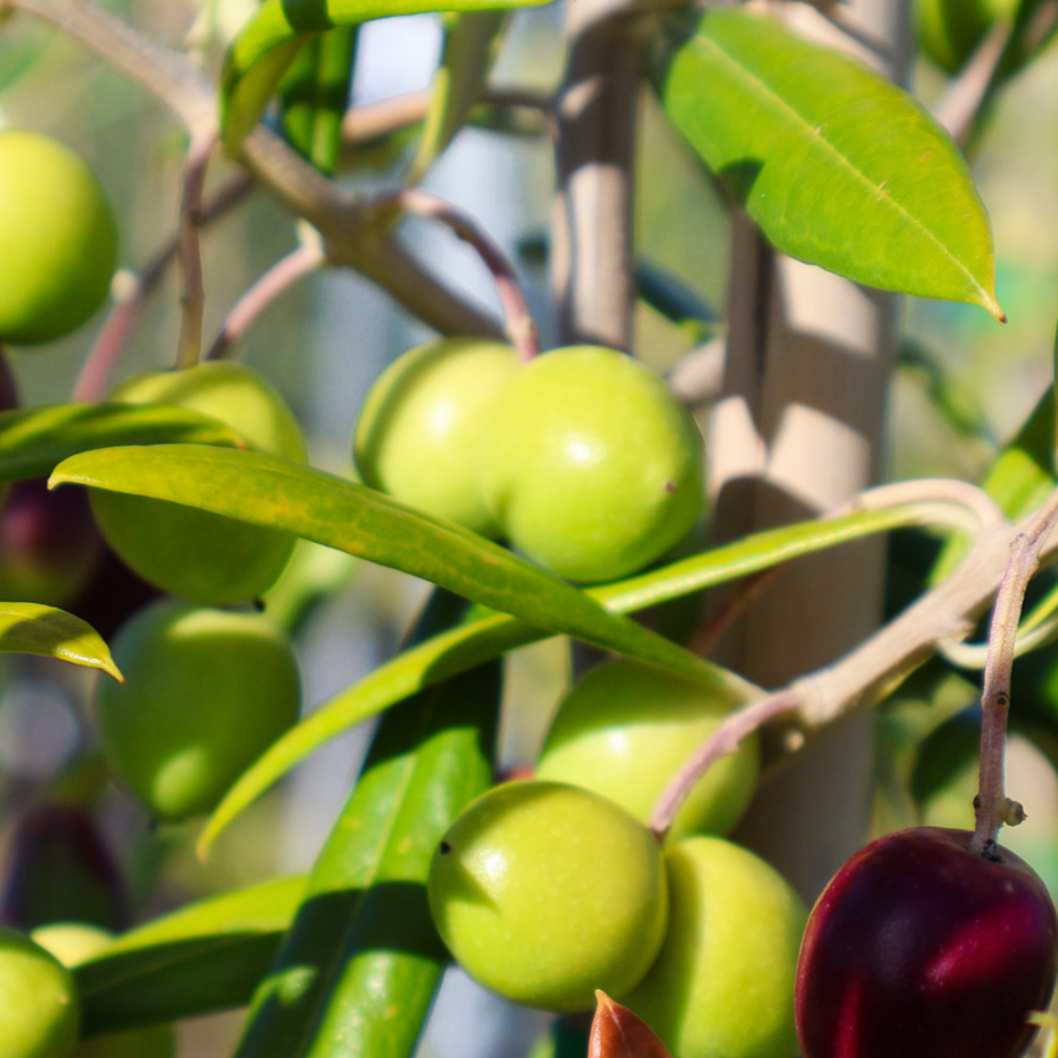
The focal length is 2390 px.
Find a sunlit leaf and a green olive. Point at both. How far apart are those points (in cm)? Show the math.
Sunlit leaf: at (373, 542), depth ≈ 17.8 cm
Green olive: at (723, 963), depth ≈ 19.2 cm
Difference in the image plane ≈ 4.4 cm
Depth difference = 19.2 − 17.8 = 1.4 cm
Distance = √(difference in the image plane² + depth difference²) = √(4.4² + 1.4²) = 4.6 cm
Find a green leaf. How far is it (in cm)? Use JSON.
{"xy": [521, 634], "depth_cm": 19.9}
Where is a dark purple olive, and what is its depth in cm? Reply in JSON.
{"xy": [924, 975], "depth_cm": 17.2}
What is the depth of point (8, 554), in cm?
23.9
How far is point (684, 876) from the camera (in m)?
0.195
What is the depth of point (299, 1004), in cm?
20.5
